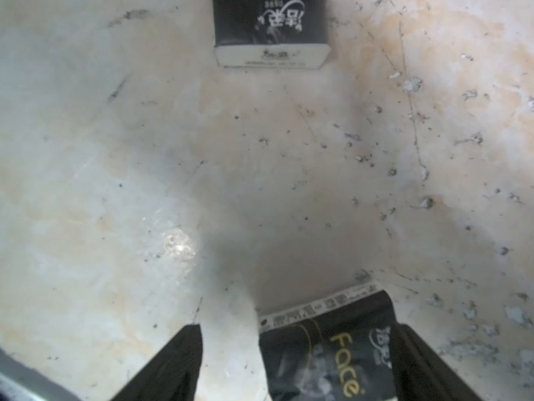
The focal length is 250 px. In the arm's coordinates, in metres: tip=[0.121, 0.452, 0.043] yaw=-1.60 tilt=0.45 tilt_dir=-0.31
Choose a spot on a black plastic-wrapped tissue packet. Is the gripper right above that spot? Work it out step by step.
Black plastic-wrapped tissue packet: at (327, 365)
Spot straight below the gripper: (281, 314)
Offset right in the image: about 0.018 m
Offset up in the image: about -0.016 m
Image right, in the arm's axes = (cos(yaw), sin(yaw)) = (cos(-1.60), sin(-1.60)) = (-0.029, -1.000)
Image up, in the arm's axes = (-sin(yaw), cos(yaw)) = (1.000, -0.029)
Move = offset right * image right + offset up * image up = 0.018 * (-0.029, -1.000) + (-0.016) * (1.000, -0.029) = (-0.017, -0.018) m
Target = tip + move = (0.121, 0.452) + (-0.017, -0.018) = (0.104, 0.434) m
Length of the move = sqrt((-0.017)^2 + (-0.018)^2) = 0.025 m
Lined up (within 0.02 m)? 0.025 >= 0.02, so no
